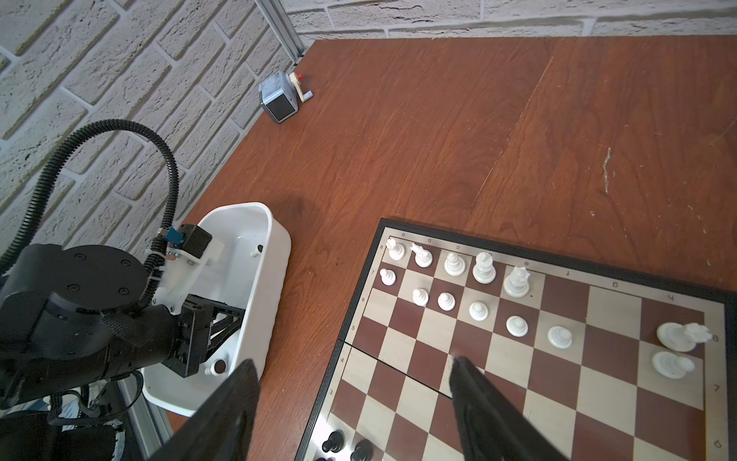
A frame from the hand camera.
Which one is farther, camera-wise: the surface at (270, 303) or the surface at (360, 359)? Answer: The surface at (270, 303) is further away.
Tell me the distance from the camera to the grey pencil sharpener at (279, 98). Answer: Roughly 514 mm from the viewpoint.
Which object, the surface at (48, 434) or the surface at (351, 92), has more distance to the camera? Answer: It's the surface at (351, 92).
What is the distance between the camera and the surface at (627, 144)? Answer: Maybe 270 mm.
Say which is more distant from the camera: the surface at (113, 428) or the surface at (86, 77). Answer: The surface at (86, 77) lies farther out.
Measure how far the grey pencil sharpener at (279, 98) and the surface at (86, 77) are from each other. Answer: Around 319 mm, point to point.
